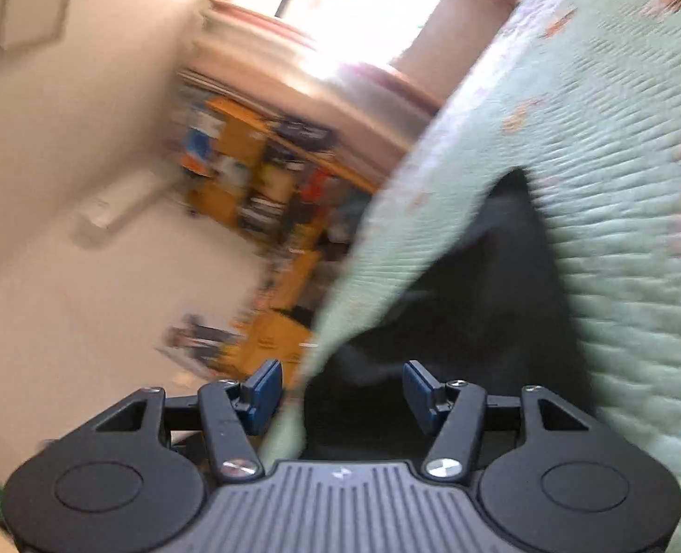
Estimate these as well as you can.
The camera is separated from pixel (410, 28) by 2125 mm.
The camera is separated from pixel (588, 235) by 236 mm.
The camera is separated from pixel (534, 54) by 596 mm.
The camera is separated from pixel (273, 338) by 1867 mm.
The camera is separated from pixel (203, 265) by 2626 mm.
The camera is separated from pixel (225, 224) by 3024 mm.
